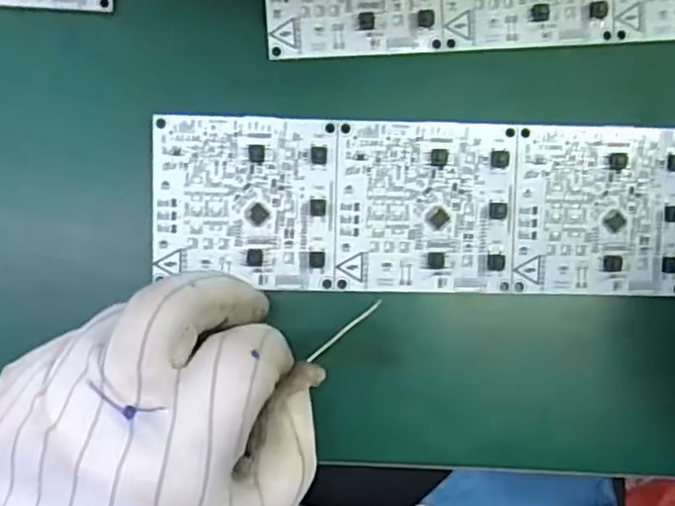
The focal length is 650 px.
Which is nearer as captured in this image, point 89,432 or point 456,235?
point 89,432

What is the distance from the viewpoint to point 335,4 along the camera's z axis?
25.9 cm

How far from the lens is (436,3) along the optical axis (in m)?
0.261

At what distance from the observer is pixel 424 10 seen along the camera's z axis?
0.259 meters

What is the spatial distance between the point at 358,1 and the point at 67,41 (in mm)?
117

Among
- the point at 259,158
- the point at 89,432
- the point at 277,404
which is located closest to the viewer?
the point at 89,432

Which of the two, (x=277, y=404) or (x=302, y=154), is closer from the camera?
(x=277, y=404)

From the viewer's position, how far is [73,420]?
18.7 cm

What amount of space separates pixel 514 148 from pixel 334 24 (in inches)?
3.45

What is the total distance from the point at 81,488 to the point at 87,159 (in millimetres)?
131

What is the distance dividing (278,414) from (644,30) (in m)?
0.213

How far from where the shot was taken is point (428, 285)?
0.256 m

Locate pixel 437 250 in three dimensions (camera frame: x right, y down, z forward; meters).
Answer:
(0.039, -0.001, 0.254)

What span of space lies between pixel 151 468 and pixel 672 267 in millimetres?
208

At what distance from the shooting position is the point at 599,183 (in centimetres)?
25.6

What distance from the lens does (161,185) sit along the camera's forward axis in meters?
0.250

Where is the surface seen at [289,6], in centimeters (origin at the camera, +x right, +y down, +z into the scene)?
(-1.9, -9.9, 25.9)

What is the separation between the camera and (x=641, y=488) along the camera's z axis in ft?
3.061

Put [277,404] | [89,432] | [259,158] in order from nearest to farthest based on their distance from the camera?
[89,432], [277,404], [259,158]

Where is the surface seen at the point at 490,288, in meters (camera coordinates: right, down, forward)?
(0.061, 0.014, 0.257)

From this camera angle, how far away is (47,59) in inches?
10.16

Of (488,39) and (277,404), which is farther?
(488,39)

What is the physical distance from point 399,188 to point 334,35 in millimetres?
68
